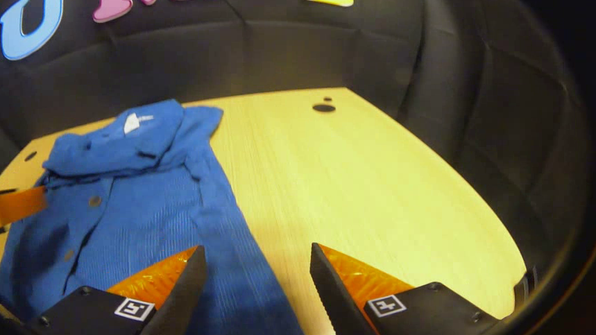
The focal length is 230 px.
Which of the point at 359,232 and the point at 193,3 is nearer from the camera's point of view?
the point at 359,232

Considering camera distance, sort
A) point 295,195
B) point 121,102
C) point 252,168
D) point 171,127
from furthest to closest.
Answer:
1. point 121,102
2. point 171,127
3. point 252,168
4. point 295,195

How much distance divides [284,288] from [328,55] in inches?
23.88

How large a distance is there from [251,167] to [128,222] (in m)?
0.185

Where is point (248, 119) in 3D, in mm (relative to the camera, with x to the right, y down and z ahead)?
(-99, -112, 440)

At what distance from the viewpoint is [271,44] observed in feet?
1.552

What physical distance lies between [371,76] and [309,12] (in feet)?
0.995

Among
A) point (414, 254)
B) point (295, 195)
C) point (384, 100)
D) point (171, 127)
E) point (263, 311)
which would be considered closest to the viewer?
point (263, 311)

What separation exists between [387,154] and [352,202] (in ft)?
0.466

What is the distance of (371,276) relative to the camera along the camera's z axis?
0.102 m

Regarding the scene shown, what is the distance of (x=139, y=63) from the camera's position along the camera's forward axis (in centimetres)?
38.7

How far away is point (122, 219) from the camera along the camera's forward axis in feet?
0.639

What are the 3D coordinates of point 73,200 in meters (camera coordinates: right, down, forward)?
(-0.324, 0.062, 0.195)

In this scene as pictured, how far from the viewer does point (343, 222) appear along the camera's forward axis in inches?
9.20

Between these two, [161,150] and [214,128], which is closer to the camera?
[161,150]

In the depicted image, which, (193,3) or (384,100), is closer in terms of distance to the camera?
(193,3)

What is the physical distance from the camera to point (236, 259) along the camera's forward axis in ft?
0.592

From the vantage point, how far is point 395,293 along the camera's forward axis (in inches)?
3.23

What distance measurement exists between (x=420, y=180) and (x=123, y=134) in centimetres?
58.9

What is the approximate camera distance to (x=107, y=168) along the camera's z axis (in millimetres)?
241

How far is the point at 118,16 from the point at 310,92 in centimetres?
56.7

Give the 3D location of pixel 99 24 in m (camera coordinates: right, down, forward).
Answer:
(-0.448, -0.401, 0.251)

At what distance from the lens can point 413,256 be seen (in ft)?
0.640
